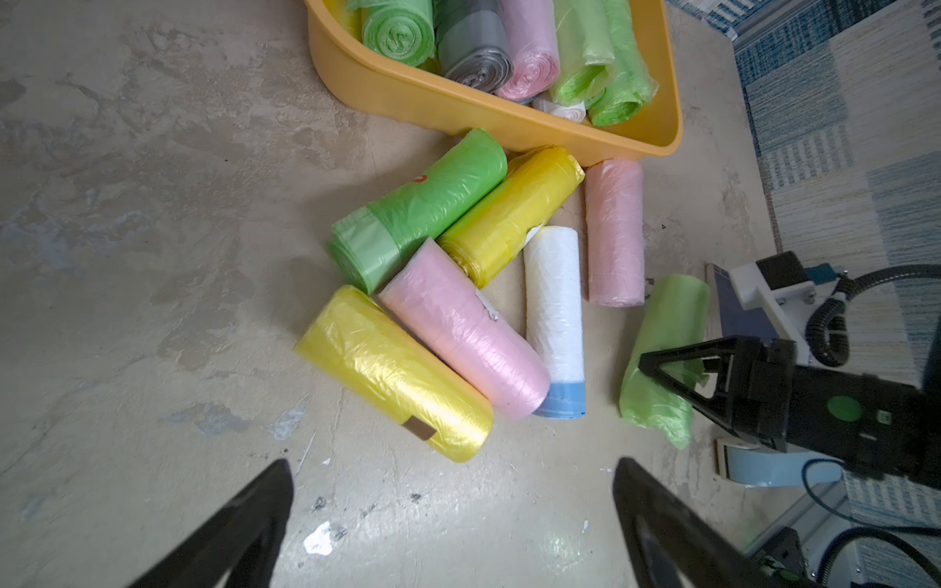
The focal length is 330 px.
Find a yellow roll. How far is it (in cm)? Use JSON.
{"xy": [354, 344], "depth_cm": 18.5}
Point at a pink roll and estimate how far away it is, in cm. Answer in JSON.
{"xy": [433, 297], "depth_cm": 20.6}
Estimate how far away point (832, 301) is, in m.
0.274
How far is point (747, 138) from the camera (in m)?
0.560
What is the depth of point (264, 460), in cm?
19.1
